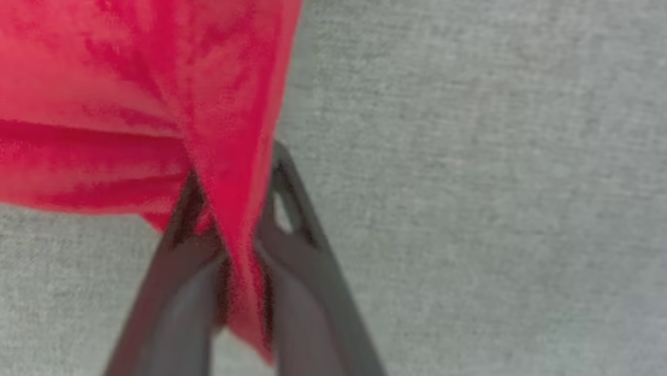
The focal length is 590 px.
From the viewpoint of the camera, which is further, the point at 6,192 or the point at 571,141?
the point at 571,141

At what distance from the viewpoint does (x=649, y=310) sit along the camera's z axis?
0.562 feet

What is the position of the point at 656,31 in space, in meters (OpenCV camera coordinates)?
(0.072, -0.035, 0.142)

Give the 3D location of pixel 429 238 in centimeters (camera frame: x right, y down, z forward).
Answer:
(2.2, 1.2, 14.9)

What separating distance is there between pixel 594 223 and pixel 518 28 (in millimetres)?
54

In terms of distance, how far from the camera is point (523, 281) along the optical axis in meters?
0.16

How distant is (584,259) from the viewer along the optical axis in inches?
6.31

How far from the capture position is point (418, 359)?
0.16m

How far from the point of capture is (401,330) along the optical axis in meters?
0.16

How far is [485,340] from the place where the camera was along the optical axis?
0.17 meters

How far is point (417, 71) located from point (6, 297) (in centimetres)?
10.8

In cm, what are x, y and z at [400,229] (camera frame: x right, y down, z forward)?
(1.5, 0.9, 14.7)

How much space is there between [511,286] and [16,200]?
0.12 m

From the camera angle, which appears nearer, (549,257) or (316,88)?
(316,88)

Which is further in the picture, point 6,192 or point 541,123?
point 541,123

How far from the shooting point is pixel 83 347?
0.14m

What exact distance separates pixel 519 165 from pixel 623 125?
2.6cm

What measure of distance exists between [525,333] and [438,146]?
0.06 m

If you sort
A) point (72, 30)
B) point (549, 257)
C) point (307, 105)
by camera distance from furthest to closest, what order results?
point (549, 257)
point (307, 105)
point (72, 30)

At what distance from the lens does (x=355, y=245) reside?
0.15 m

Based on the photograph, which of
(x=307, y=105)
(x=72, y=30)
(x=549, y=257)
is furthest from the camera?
(x=549, y=257)

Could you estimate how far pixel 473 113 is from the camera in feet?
0.45

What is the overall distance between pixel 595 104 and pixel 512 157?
22mm
